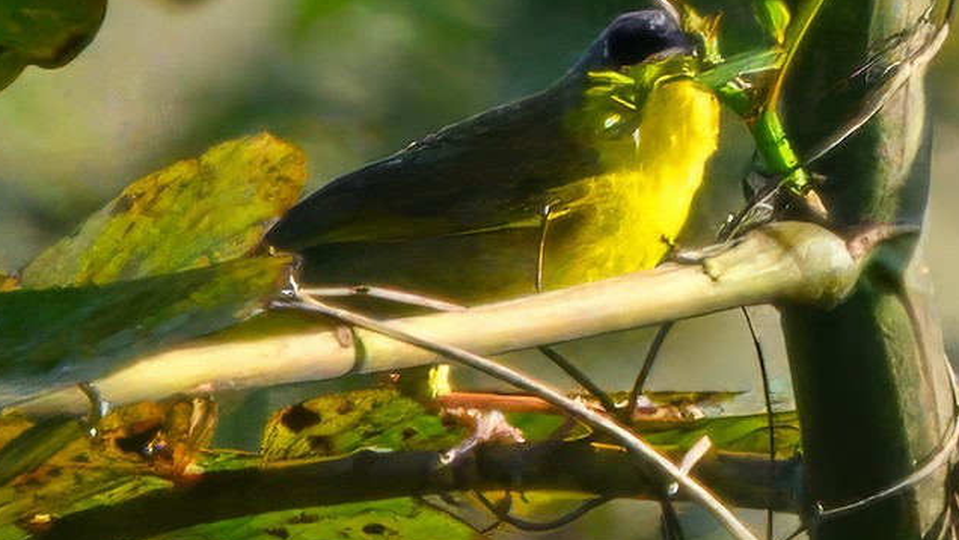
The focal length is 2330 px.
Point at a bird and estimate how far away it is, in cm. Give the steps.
Pixel: (528, 183)
Opposite edges: (300, 278), (716, 104)
Apparent span = sqrt((716 - 300)**2 + (278 - 104)**2) = 451 px
Physical span ~ 9.6 cm
Distance from the camera = focal length * physical span / apparent span = 2330 * 9.6 / 451 = 49.6 cm
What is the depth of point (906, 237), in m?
0.320
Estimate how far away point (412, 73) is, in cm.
50.8
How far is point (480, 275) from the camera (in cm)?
50.2
